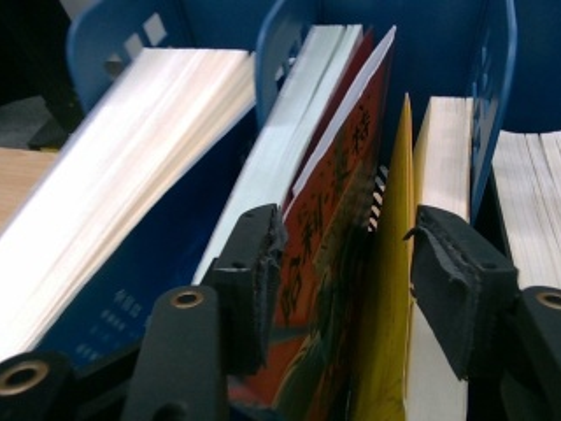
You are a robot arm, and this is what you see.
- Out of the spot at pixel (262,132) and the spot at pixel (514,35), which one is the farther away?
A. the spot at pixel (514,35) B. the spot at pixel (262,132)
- B. the spot at pixel (262,132)
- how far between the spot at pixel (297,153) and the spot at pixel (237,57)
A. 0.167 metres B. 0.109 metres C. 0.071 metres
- C. 0.071 metres
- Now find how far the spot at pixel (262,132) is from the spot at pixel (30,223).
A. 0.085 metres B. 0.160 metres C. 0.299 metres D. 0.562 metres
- A. 0.085 metres
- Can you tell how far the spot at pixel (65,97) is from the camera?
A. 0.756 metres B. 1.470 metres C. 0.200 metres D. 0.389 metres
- B. 1.470 metres
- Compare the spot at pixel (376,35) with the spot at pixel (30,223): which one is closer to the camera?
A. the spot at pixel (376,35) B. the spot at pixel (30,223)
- B. the spot at pixel (30,223)
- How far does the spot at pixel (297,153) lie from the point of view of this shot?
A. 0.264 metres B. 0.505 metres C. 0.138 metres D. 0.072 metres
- C. 0.138 metres
